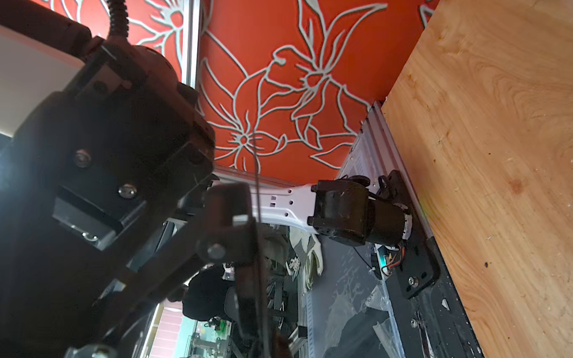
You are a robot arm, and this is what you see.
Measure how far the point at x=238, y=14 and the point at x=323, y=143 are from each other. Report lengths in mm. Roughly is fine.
342 mm
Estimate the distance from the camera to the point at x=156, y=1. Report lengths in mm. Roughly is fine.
555 mm
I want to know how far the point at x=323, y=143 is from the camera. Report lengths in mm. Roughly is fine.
756 mm
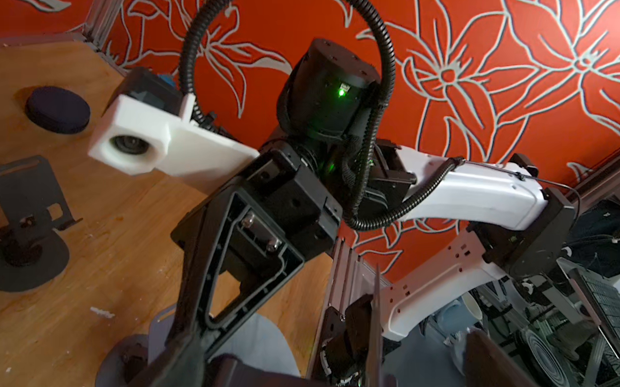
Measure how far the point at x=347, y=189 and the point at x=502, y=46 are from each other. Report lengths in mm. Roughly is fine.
538 mm
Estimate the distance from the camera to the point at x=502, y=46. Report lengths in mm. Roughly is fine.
598 mm
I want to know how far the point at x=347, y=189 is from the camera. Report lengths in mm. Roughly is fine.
277 mm
